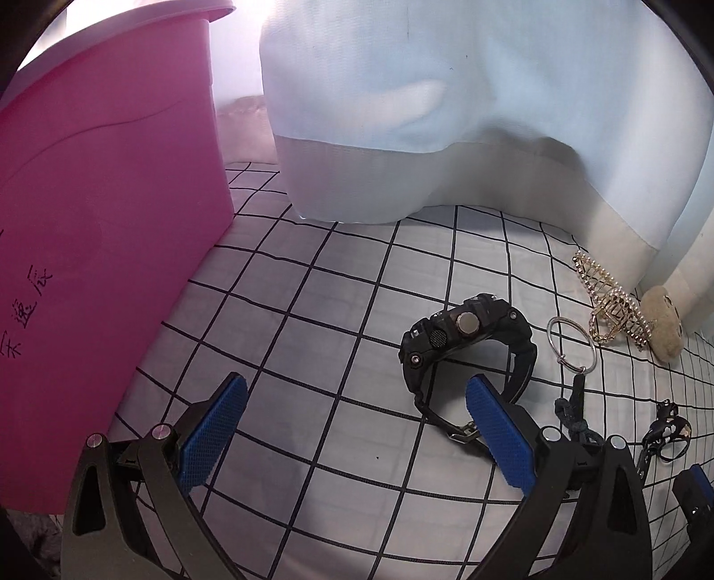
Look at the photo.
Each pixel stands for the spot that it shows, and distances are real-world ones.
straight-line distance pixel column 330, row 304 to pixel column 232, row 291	7.1 cm
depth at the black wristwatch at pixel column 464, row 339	10.8 cm
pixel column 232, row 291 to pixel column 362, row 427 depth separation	4.5 cm
